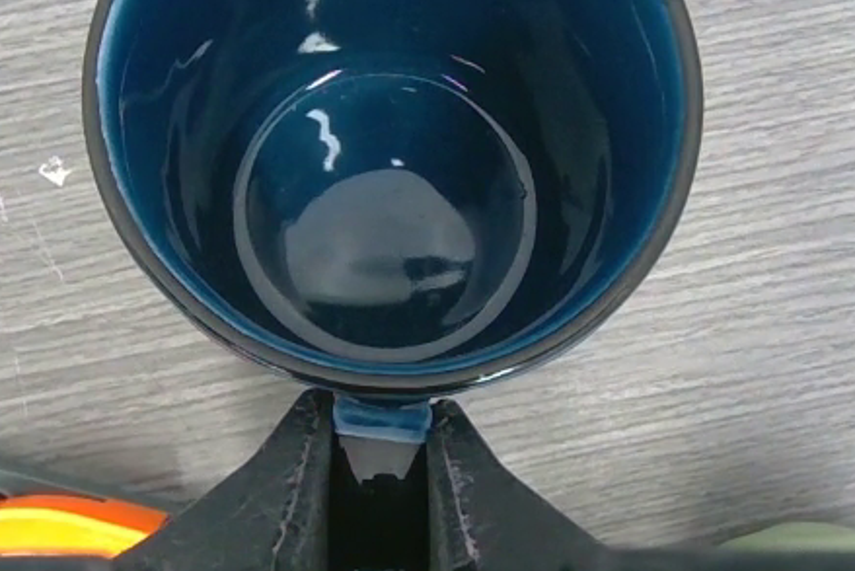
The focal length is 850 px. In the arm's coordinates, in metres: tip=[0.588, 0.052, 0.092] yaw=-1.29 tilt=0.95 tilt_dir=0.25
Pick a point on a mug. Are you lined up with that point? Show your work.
Mug: pixel (392, 59)
Where the gripper would land if lowered straight down: (379, 416)
Error right in the picture ≈ 0.002 m
Error up in the picture ≈ 0.066 m
Picture right, in the arm's axes = (cos(yaw), sin(yaw)) = (cos(-1.29), sin(-1.29)) = (0.277, -0.961)
Picture up, in the arm's axes = (-sin(yaw), cos(yaw)) = (0.961, 0.277)
Move = error right × picture right + error up × picture up = 0.002 × (0.277, -0.961) + 0.066 × (0.961, 0.277) = (0.064, 0.016) m
Target = tip + move = (0.588, 0.052) + (0.064, 0.016) = (0.652, 0.068) m
Distance to move = √(0.064² + 0.016²) = 0.066 m
Lined up (within 0.02 m)? 0.066 ≥ 0.02, so no
